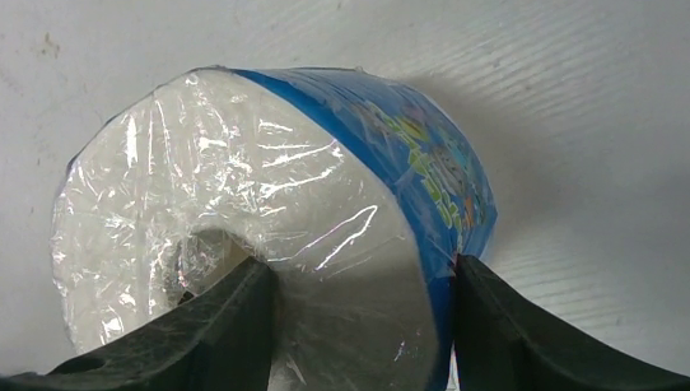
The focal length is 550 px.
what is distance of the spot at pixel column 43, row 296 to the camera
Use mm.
381 millimeters
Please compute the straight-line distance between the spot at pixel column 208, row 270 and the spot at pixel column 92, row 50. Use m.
0.249 meters
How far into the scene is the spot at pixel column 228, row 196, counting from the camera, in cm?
12.7 centimeters
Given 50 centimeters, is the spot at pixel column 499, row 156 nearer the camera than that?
Yep
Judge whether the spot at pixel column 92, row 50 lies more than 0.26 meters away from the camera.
Yep
